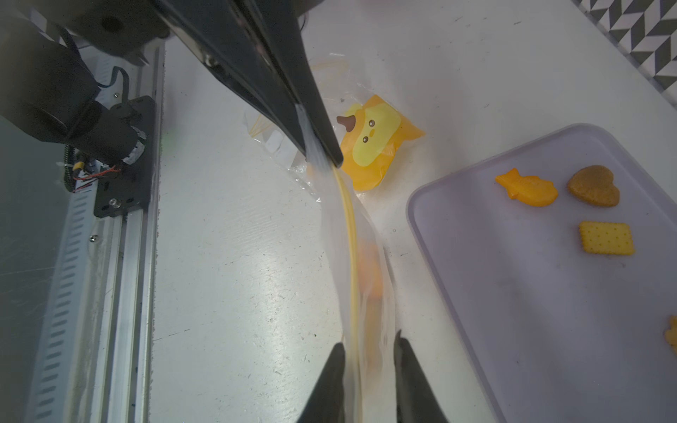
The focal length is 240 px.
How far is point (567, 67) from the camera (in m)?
0.360
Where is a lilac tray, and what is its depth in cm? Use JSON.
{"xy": [560, 314], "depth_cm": 24.4}
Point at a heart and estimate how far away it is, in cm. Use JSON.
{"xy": [591, 185], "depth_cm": 27.5}
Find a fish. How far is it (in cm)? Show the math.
Location: (534, 191)
Edge pixels: (521, 201), (531, 175)
Size in pixels = √((531 - 521)² + (201 - 175)²) = 28 px
True size ≈ 3.4 cm
Depth = focal length × true size / size in pixels = 240 × 3.4 / 28 = 29.1 cm
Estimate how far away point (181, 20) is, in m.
0.074
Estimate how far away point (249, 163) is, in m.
0.353
